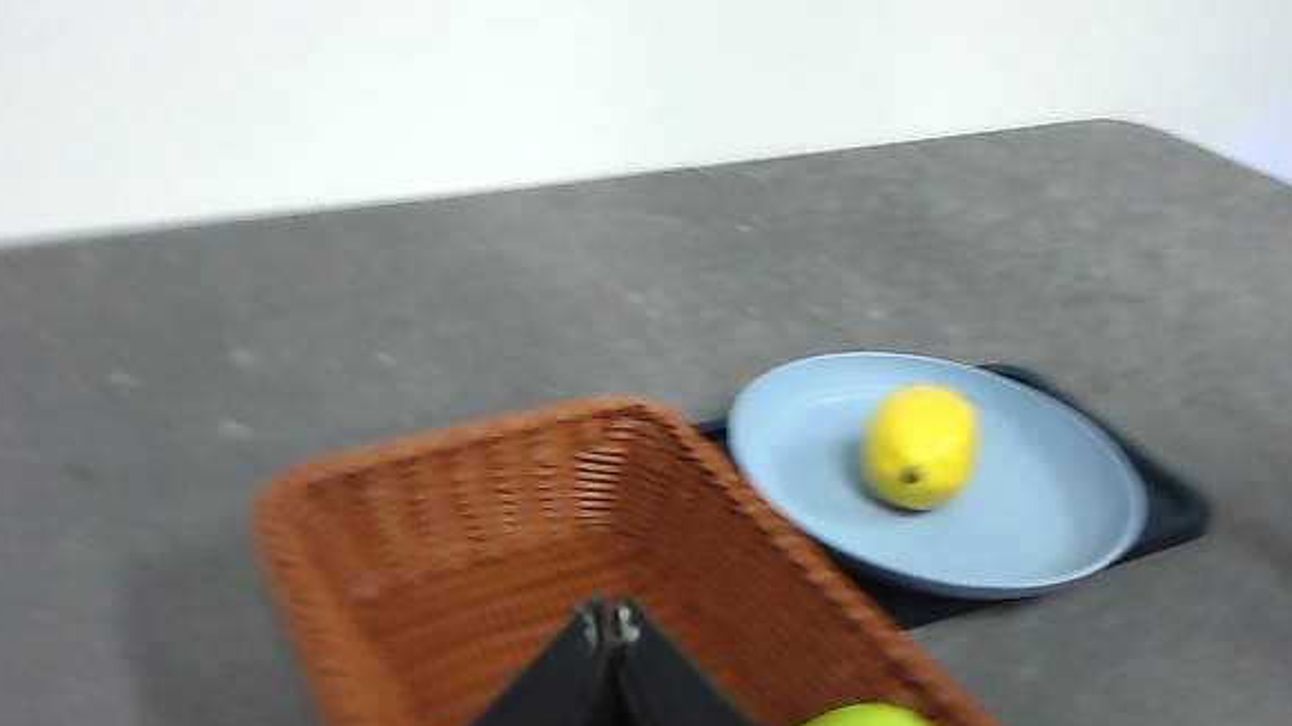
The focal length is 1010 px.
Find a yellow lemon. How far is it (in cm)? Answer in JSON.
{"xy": [923, 448], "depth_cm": 48.6}
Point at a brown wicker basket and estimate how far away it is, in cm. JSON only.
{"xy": [462, 537], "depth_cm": 45.9}
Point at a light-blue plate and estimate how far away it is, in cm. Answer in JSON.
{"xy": [1041, 515], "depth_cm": 51.8}
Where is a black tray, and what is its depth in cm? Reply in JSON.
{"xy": [1161, 506], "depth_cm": 54.0}
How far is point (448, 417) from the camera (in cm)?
57.3
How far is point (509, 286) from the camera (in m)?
0.710
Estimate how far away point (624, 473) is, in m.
0.481
